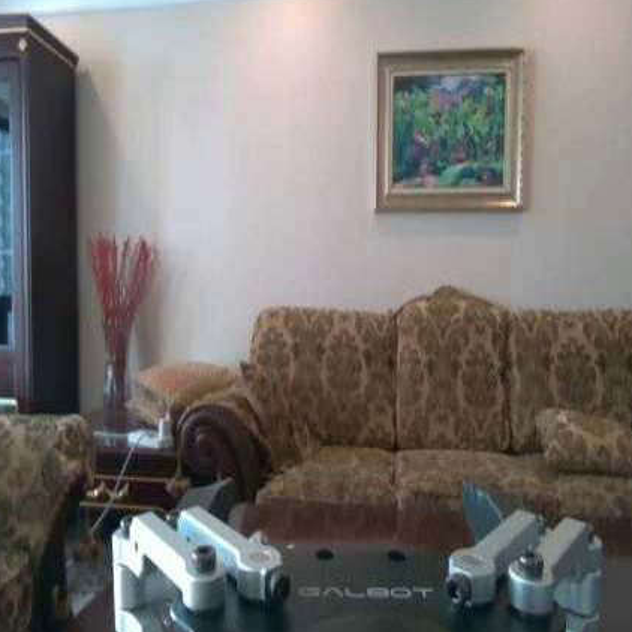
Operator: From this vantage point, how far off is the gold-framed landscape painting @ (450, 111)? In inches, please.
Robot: 106.3
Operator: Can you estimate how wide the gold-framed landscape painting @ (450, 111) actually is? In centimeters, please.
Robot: 79.3
